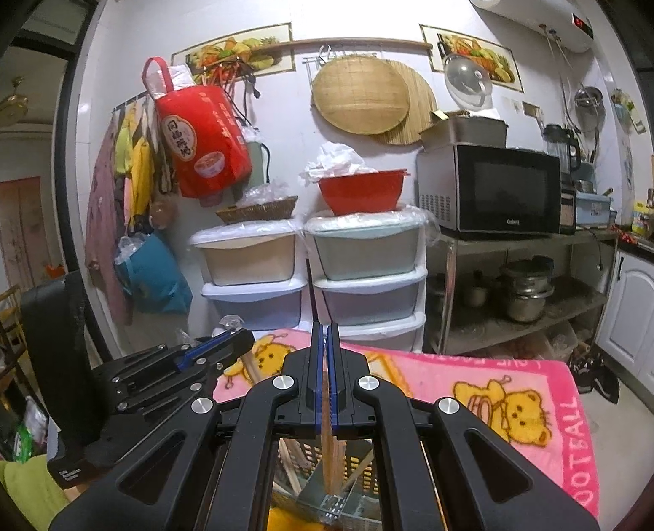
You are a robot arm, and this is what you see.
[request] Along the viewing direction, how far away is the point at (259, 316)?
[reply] roughly 789 millimeters
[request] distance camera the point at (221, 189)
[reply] roughly 811 millimeters
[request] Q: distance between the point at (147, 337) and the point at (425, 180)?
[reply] roughly 1497 millimeters
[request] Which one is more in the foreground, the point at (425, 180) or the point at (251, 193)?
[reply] the point at (251, 193)
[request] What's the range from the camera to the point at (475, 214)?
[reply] roughly 645 millimeters
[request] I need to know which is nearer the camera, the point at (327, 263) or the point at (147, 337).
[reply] the point at (327, 263)
